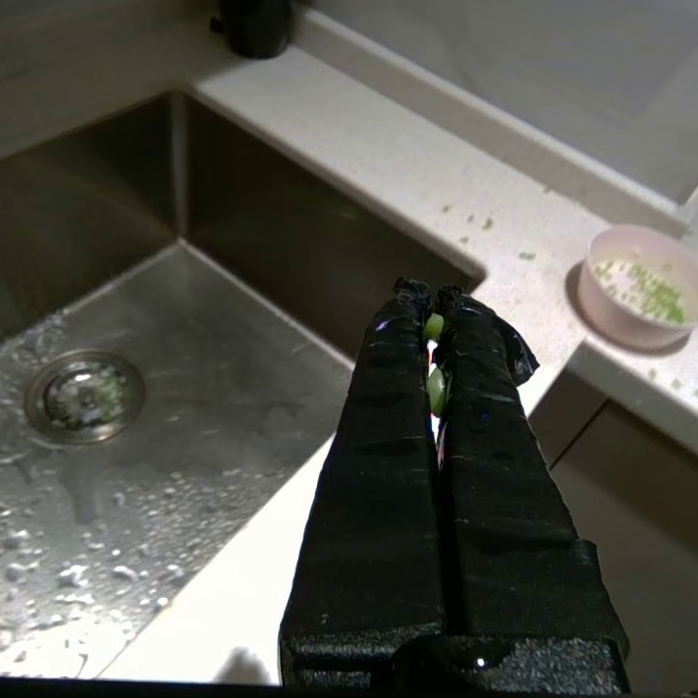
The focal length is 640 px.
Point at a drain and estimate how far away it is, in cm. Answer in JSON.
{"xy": [85, 391], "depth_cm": 68.3}
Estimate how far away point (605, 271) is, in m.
0.59
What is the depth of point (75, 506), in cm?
60.5
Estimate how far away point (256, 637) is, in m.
0.35
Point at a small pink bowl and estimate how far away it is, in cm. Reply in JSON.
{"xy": [631, 243], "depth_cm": 59.3}
